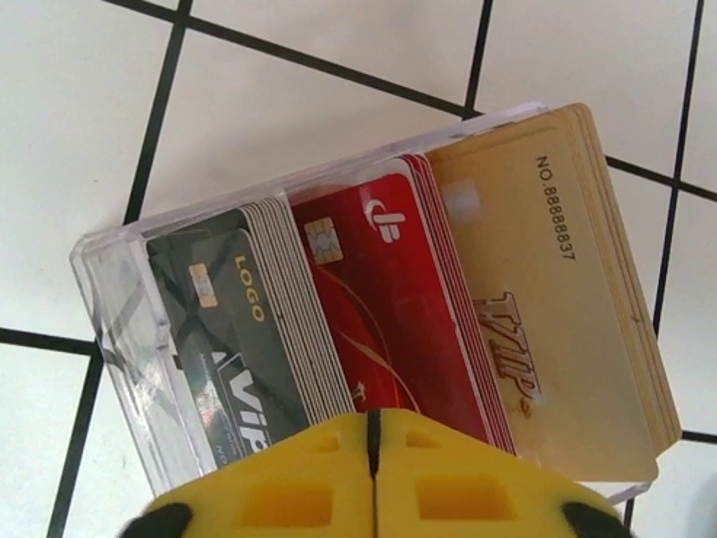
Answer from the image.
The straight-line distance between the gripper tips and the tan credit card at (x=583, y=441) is 7 cm.
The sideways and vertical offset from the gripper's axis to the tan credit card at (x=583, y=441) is 5 cm right and 4 cm down.
